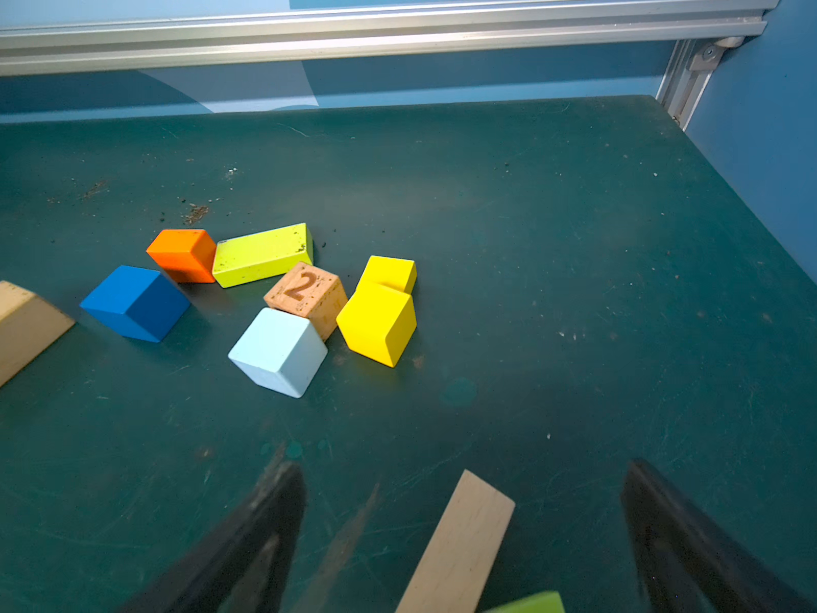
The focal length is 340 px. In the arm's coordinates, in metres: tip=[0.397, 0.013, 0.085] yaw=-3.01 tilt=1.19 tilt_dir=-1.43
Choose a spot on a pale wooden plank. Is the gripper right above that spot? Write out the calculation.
Pale wooden plank: pixel (458, 542)
Spot straight below the gripper: (457, 529)
Gap right in the picture ≈ -0.001 m
Gap up in the picture ≈ -0.004 m
Picture right, in the arm's axes = (cos(yaw), sin(yaw)) = (cos(-3.01), sin(-3.01)) = (-0.991, -0.131)
Picture up, in the arm's axes = (-sin(yaw), cos(yaw)) = (0.131, -0.991)
Move = gap right × picture right + gap up × picture up = -0.001 × (-0.991, -0.131) + (-0.004) × (0.131, -0.991) = (0.000, 0.004) m
Target = tip + move = (0.397, 0.013) + (0.000, 0.004) = (0.397, 0.017) m
Distance to move = √(0.000² + 0.004²) = 0.004 m
Lined up (within 0.02 m)? 0.004 < 0.02, so yes
